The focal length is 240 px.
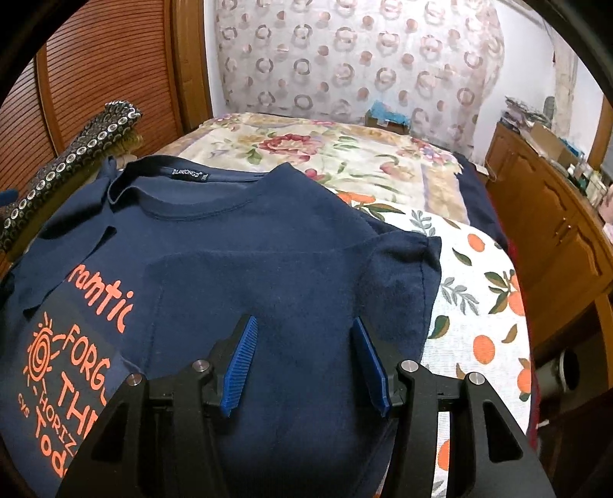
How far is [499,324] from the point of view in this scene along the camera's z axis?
4.78 inches

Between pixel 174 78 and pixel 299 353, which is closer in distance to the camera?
pixel 299 353

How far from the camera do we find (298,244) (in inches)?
5.95

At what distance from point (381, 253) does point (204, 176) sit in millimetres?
180

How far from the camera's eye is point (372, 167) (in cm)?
75.9

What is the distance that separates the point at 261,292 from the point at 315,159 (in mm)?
746

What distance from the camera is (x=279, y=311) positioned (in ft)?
0.399

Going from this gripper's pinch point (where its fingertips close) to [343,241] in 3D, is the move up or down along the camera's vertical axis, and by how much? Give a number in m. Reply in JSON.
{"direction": "up", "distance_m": 0.049}

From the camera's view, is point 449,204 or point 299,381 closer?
point 299,381

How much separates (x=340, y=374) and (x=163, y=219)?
18.4 centimetres

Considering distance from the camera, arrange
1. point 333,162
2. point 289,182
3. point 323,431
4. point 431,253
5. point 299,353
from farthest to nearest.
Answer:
point 333,162 > point 289,182 > point 431,253 > point 299,353 > point 323,431

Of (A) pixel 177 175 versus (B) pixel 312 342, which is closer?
(B) pixel 312 342

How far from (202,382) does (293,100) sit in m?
1.972

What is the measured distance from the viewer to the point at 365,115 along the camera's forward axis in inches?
58.07

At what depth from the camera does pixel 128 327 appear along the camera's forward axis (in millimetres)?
117

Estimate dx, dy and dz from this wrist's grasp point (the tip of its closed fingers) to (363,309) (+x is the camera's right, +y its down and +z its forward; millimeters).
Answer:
(29, -11, -9)

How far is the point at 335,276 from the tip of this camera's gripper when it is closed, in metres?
0.032

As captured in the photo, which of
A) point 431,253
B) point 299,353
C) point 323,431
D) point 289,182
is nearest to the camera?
point 323,431

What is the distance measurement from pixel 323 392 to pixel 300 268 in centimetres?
7.1

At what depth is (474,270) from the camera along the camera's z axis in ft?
0.486

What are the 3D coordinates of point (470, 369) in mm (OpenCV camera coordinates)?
(98, 65, 105)

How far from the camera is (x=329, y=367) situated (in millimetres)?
102

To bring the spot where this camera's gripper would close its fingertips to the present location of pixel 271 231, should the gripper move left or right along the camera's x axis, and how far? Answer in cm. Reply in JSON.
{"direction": "left", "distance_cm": 2.4}

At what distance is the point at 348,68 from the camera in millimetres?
1264

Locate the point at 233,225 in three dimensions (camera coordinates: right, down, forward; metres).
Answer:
(-0.053, -0.026, 0.166)

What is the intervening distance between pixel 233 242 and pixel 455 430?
6.24 inches

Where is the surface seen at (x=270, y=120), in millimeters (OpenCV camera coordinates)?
(-182, -720, 1058)
